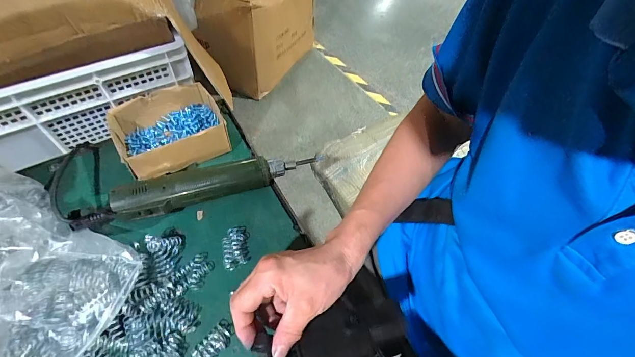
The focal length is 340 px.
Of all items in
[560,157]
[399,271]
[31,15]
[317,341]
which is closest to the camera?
[560,157]

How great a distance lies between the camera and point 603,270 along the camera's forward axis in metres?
0.207

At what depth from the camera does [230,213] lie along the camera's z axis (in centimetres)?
42.1

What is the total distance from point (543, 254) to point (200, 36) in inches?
51.48

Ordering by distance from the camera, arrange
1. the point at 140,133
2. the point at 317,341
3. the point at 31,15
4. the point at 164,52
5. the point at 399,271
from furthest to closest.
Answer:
the point at 164,52 → the point at 31,15 → the point at 140,133 → the point at 399,271 → the point at 317,341

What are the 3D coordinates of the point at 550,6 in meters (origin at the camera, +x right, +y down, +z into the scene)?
(0.143, -0.106, 0.208)

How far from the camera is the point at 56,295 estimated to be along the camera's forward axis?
327mm

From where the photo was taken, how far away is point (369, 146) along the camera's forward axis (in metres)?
0.670

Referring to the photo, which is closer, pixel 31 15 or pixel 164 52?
pixel 31 15

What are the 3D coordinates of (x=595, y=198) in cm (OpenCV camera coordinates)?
(16.5, 1.2, 20.0)

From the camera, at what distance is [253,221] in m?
0.421

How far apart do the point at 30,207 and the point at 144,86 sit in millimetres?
529

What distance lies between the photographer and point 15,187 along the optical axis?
0.386m

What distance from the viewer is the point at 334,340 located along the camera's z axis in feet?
1.011

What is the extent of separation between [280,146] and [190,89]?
0.797 metres

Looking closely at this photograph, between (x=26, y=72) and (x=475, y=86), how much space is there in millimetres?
816

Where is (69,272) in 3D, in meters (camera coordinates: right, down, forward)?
(-0.254, 0.096, 0.347)

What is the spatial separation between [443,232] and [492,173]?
0.385 feet

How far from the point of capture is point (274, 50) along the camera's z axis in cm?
136.7

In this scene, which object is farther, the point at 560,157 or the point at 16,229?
the point at 16,229

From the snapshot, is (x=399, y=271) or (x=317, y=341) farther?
(x=399, y=271)

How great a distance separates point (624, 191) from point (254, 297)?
0.874 feet

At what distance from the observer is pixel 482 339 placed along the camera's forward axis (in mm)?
337
